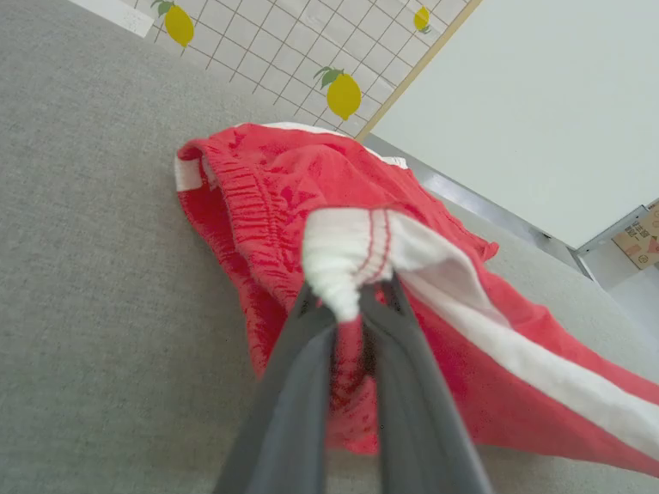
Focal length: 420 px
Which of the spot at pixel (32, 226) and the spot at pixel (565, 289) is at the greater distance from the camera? The spot at pixel (565, 289).
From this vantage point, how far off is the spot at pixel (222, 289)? 19.0 cm.
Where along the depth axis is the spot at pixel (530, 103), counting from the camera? 110.4 cm.
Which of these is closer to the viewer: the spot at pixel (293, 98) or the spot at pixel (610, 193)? The spot at pixel (293, 98).
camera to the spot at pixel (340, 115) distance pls 88.0 cm.
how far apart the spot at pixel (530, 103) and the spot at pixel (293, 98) 68.0 cm.
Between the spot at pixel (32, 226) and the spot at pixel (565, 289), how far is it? 51.5 cm.
